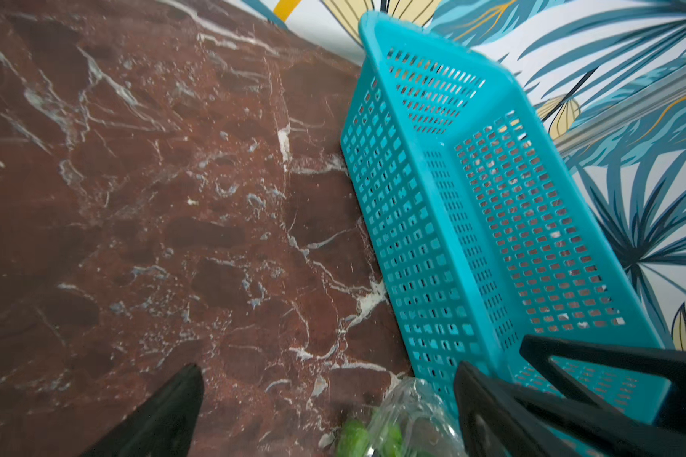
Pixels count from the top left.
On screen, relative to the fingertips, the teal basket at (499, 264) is higher.
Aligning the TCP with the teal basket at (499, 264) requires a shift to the right.
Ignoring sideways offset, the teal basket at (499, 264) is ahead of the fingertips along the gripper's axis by 224 millimetres.
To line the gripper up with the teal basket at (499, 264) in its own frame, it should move 232 millimetres to the right and 109 millimetres down.
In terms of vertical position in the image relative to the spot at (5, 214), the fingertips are further down.
